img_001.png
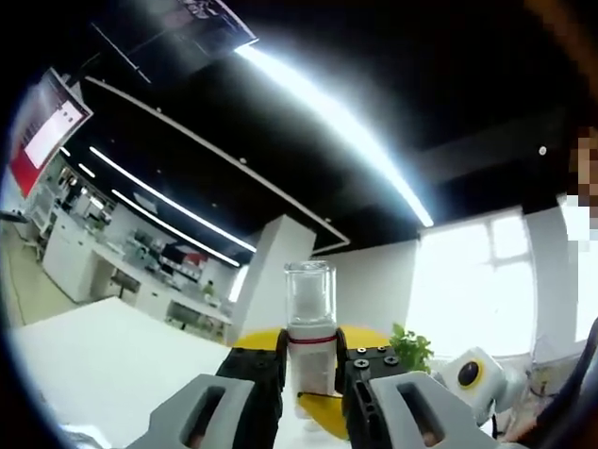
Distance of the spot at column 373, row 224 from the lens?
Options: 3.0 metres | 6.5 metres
3.0 metres
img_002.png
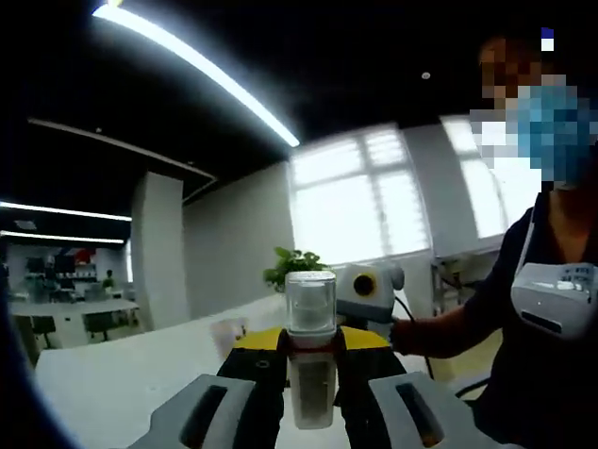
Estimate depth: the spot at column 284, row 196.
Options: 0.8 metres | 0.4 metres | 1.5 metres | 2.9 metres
2.9 metres
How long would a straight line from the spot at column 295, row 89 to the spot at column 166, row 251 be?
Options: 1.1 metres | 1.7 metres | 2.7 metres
2.7 metres
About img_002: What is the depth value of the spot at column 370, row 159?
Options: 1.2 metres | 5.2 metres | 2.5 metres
2.5 metres
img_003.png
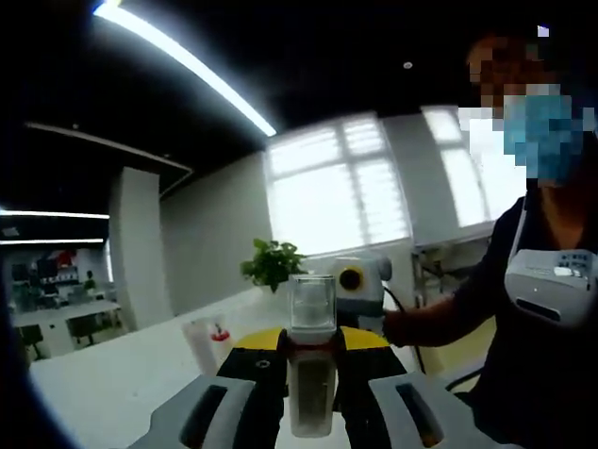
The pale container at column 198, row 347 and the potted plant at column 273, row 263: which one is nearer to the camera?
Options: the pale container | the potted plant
the pale container
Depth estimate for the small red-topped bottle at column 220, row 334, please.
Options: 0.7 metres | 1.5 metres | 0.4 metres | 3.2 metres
0.4 metres
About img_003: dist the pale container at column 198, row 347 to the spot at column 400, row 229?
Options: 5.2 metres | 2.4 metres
2.4 metres
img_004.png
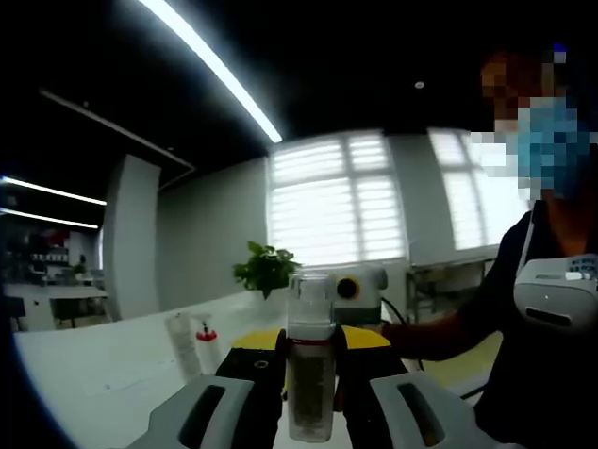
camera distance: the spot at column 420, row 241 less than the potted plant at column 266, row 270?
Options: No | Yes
No
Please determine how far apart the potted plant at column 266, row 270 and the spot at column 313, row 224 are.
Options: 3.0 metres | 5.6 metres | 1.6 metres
1.6 metres
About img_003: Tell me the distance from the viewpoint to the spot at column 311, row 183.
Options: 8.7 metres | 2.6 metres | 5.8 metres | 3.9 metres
2.6 metres
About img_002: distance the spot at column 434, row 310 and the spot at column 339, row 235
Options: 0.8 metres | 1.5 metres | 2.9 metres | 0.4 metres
1.5 metres
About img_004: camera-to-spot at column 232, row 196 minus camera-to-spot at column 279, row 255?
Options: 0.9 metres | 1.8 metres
1.8 metres
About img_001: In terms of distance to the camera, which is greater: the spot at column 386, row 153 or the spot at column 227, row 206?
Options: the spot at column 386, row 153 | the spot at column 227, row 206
the spot at column 227, row 206
